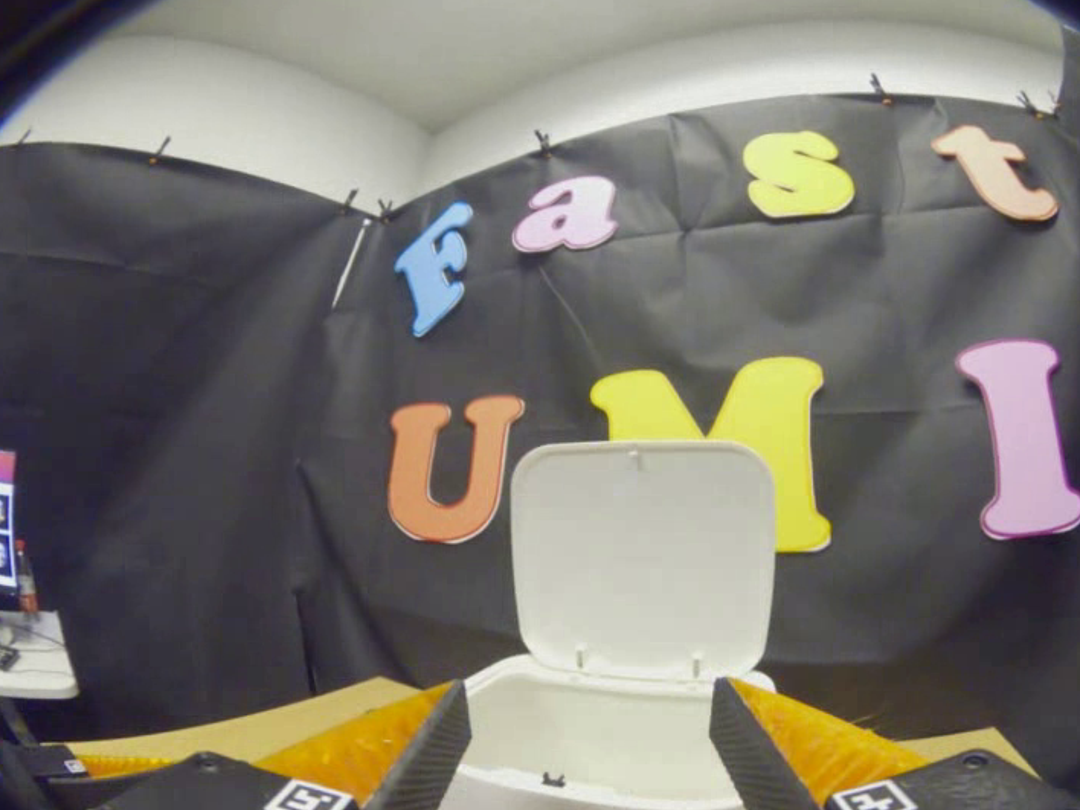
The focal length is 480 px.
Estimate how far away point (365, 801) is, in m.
0.069
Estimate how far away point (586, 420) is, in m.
0.786
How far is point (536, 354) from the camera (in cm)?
85.2
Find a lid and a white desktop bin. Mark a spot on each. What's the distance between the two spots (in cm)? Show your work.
Lid: pixel (639, 514), depth ~ 33.4 cm
White desktop bin: pixel (626, 632), depth ~ 33.1 cm
Difference in the image plane ~ 9.7 cm
Depth difference = 33.4 - 33.1 = 0.3 cm
Straight-line distance = sqrt(difference in the image plane**2 + depth difference**2) = sqrt(9.7**2 + 0.3**2) = 9.7 cm
